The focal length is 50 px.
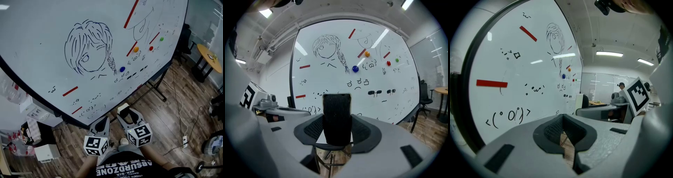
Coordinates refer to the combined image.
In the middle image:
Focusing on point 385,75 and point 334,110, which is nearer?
point 334,110

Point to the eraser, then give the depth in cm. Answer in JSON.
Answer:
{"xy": [336, 118], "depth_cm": 9.3}

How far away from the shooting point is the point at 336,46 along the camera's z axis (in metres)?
0.229

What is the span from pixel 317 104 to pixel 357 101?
0.586 ft

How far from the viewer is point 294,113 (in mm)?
88

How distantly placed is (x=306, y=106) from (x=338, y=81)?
19.7cm

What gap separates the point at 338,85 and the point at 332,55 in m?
0.150

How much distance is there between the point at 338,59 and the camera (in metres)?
0.228

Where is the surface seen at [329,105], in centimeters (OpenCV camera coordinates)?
(-1.4, 3.3, 9.8)

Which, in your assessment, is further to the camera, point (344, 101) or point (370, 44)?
point (370, 44)

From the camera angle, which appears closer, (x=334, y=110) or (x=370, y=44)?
(x=334, y=110)

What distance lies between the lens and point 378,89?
220 millimetres

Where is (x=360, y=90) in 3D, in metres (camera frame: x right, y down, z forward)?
(0.104, 0.010, 0.223)

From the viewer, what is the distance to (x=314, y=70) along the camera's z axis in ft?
0.757

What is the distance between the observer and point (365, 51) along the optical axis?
0.218 metres

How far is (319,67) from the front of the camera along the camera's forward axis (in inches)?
9.06

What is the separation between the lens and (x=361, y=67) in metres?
0.224

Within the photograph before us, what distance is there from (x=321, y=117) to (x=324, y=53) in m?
0.272
